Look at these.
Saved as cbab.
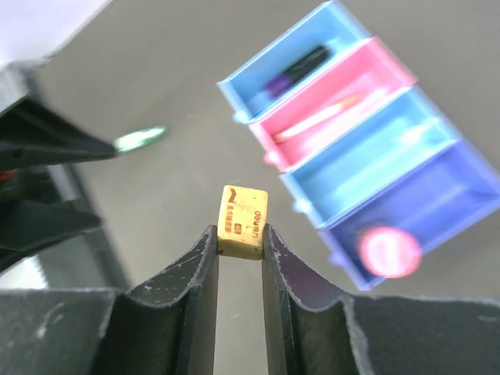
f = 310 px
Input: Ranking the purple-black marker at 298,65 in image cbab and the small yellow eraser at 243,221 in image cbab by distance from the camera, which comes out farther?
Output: the purple-black marker
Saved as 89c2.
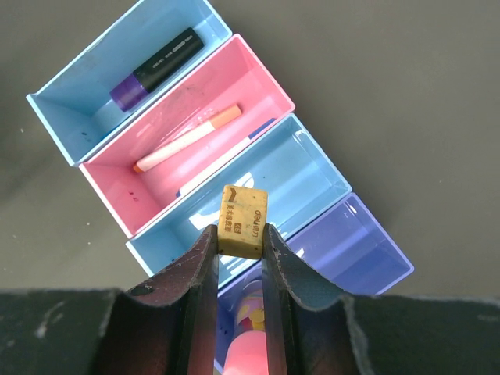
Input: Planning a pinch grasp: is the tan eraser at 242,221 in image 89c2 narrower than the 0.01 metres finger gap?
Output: no
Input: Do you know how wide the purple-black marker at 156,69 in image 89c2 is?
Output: approximately 0.025 metres
